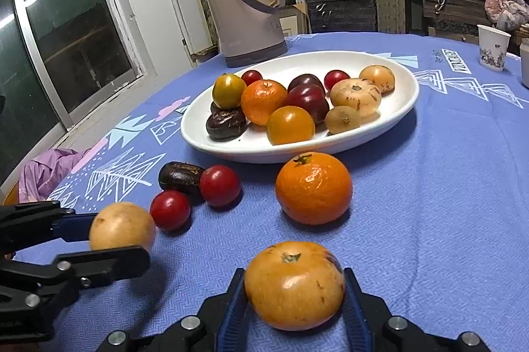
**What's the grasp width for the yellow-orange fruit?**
My estimate is 4.3 centimetres.

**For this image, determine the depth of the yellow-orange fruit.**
It's about 9.4 centimetres away.

